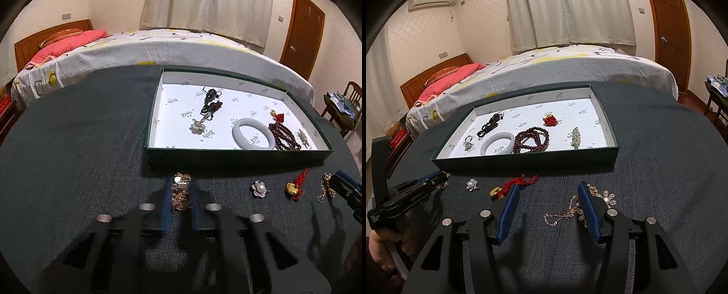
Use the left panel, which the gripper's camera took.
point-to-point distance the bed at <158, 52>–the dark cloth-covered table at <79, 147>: 17 in
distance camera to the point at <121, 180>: 5 in
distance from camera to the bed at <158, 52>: 17 in
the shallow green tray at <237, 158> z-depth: 5 in
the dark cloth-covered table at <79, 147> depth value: 6 in
